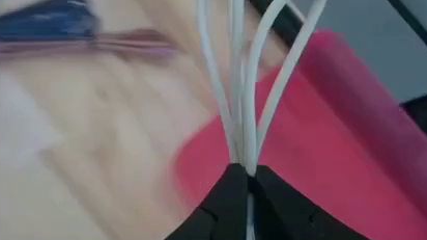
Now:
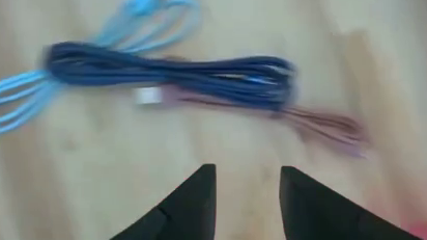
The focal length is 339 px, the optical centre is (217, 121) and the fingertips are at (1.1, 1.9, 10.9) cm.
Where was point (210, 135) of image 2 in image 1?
[43, 78]
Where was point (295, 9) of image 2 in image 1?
out of view
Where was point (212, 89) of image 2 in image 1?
[24, 32]
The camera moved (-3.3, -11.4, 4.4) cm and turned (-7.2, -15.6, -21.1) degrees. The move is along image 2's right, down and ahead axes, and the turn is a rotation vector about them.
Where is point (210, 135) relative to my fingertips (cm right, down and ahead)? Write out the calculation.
In image 1: (43, 78)
Lens distortion: small
With the camera's turn undone = (43, 78) rotated by (7.2, 15.6, 21.1) degrees = (174, -1)
Parallax in y = -1 − 135 = -136 px
Pixels from centre = -1 − 121 = -122 px
Depth = (focal length × move down − pixels from centre × move ahead) ÷ parallax = (339 × (-11.4) − (-122) × 4.4) ÷ (-136) = (-3864.6 − (-536.8)) ÷ (-136) = -3327.8 ÷ (-136) = 24.5 cm
Right of the camera = (x − centre x) × depth ÷ focal length = (210 − 217) × 24.5 ÷ 339 = -0.5 cm
Down from the camera = (y − centre y) × depth ÷ focal length = (135 − 121) × 24.5 ÷ 339 = 1.0 cm
From the fingertips = (right, down, depth) − fingertips = (-0.5, 1.0, 24.5) − (1.1, 1.9, 10.9) = (-1.6, -0.9, 13.6) cm
Would closing now pinch that exact spot? no
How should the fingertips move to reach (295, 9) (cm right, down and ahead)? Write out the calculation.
In image 1: out of view, so can't triangulate
Estimated depth ≈ 25.3 cm
Right of the camera = (x − centre x) × depth ÷ focal length = (295 − 217) × 25.3 ÷ 339 = 5.8 cm
Down from the camera = (y − centre y) × depth ÷ focal length = (9 − 121) × 25.3 ÷ 339 = -8.4 cm
From the fingertips = (right, down, depth) − fingertips = (5.8, -8.4, 25.3) − (1.1, 1.9, 10.9) = (4.7, -10.3, 14.4) cm
Would closing now pinch that exact spot? no
